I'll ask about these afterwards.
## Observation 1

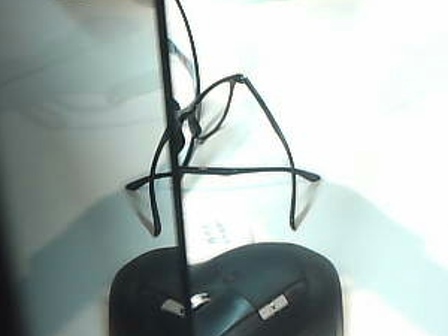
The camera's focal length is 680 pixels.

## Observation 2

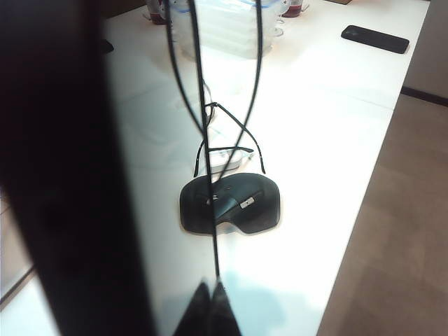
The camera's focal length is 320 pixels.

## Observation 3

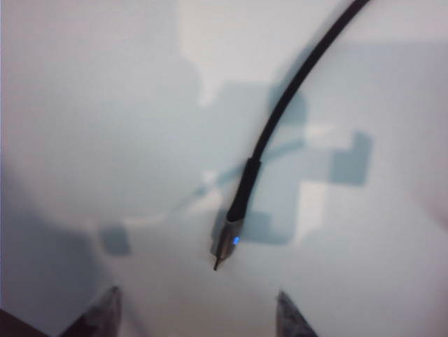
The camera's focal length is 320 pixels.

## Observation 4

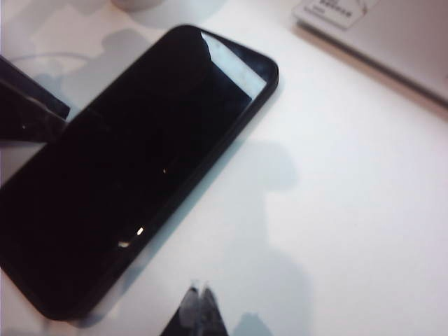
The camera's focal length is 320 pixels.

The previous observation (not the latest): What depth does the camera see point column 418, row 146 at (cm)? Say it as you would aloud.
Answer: twelve centimetres
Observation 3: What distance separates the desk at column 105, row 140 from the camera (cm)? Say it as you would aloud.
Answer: thirteen centimetres
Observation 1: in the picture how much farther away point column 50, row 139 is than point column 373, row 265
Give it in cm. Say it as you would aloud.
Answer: eight centimetres
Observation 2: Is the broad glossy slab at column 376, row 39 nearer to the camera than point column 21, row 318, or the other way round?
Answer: point column 21, row 318
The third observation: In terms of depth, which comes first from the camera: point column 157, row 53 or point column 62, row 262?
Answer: point column 157, row 53
